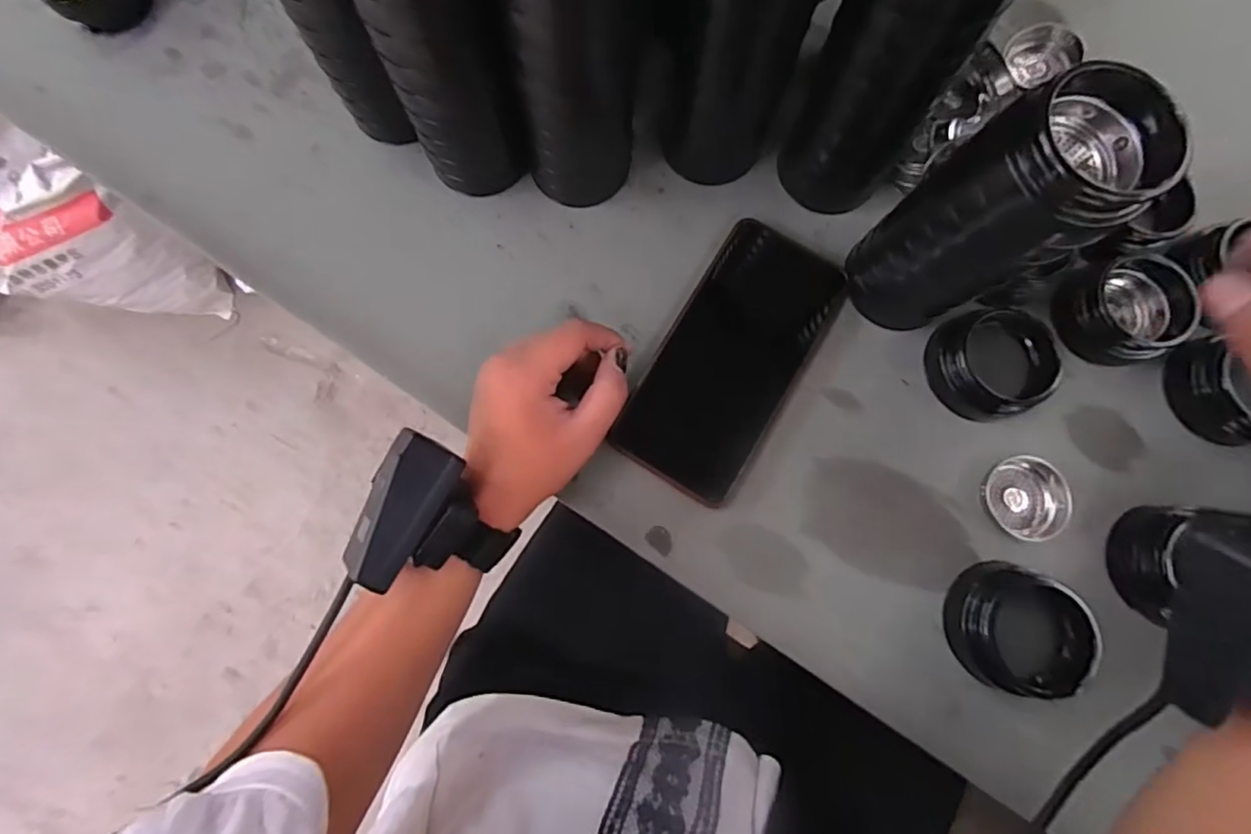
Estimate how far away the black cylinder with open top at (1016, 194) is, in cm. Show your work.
Endpoints: (847, 291), (1180, 112)
True size ≈ 18.6 cm
Apparent size = √((1180 − 847)² + (291 − 112)²) = 378 px
Focal length ≈ 610 px
Depth = focal length × true size ÷ apparent size = 610 × 18.6 ÷ 378 = 30.0 cm
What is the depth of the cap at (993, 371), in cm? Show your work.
Endpoints: (923, 364), (1061, 364)
True size ≈ 8.2 cm
Apparent size = 1061 − 923 = 138 px
Depth = focal length × true size ÷ apparent size = 610 × 8.2 ÷ 138 = 36.2 cm
